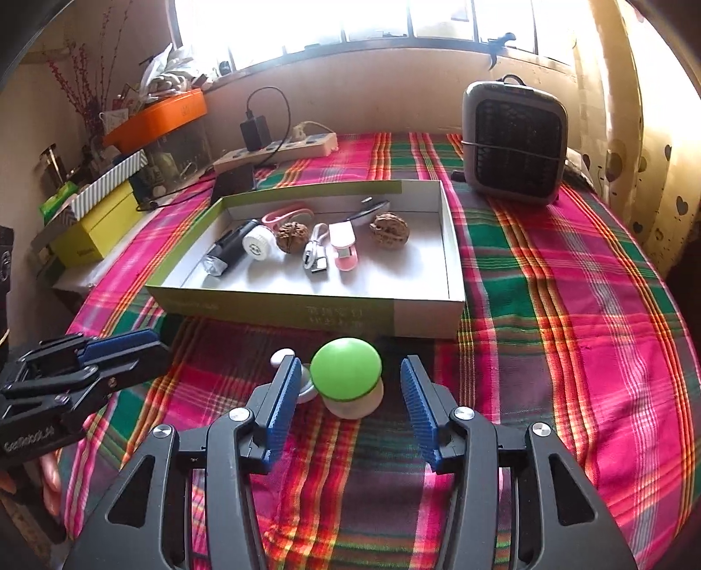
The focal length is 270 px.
- What's the range from the camera to the plaid table at column 569, row 333?
- 0.137 m, roughly.
- Given 0.08 m, is the shallow box at column 306, row 307 nearer the camera than that? Write 1 for yes and 0 for no.
- 0
- is the point at column 391, row 172 behind the point at column 194, row 140 depth-wise
Write 1 for yes and 0 for no.
- 0
- Which lies at the greater depth: the point at column 403, row 154 or the point at column 356, row 323?
- Looks like the point at column 403, row 154.
